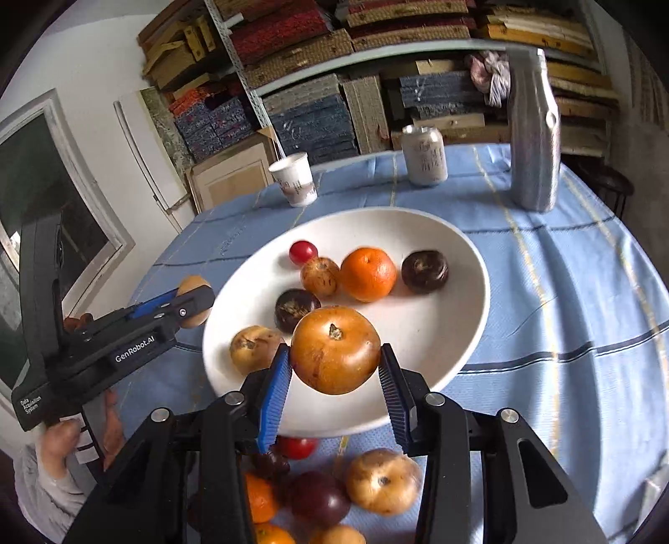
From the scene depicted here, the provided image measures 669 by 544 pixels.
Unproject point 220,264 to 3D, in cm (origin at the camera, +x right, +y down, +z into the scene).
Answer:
(-19.1, -3.5, 39.3)

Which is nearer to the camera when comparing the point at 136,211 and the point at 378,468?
the point at 378,468

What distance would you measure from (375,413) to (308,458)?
67mm

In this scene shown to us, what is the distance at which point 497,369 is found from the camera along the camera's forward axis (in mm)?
153

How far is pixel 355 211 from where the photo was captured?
0.30 m

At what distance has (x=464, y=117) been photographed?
882mm

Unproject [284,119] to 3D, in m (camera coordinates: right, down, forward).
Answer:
(-0.261, -0.841, 1.098)

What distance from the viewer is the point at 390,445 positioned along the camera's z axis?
14.5 cm

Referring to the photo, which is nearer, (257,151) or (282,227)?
(282,227)

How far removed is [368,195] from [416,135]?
0.411ft

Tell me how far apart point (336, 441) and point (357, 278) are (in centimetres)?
12.6

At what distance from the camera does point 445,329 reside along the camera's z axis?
0.577 feet

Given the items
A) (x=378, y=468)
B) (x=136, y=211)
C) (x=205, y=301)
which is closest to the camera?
(x=378, y=468)

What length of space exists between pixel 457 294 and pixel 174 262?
52.5 cm

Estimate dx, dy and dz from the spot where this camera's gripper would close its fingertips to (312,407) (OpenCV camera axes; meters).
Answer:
(-0.018, 0.049, 0.037)

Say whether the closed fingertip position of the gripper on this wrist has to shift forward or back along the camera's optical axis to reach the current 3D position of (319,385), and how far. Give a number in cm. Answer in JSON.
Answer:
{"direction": "back", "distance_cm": 2.4}

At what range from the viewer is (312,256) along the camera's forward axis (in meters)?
0.28

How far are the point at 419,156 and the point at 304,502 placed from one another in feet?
1.34

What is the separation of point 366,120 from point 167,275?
110.0 cm

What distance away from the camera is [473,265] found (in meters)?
0.18

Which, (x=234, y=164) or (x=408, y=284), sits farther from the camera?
(x=234, y=164)

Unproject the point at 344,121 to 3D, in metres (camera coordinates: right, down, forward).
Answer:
(0.041, -0.793, 1.064)

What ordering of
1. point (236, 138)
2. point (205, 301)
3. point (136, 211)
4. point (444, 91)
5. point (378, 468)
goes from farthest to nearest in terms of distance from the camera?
point (236, 138) → point (136, 211) → point (444, 91) → point (205, 301) → point (378, 468)

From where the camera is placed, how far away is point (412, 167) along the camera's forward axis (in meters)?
0.35

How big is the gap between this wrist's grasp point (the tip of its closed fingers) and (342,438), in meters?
0.08

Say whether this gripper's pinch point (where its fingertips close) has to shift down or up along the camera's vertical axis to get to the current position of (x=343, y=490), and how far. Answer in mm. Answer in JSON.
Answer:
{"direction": "down", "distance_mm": 83}

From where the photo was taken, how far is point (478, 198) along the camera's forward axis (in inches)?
11.97
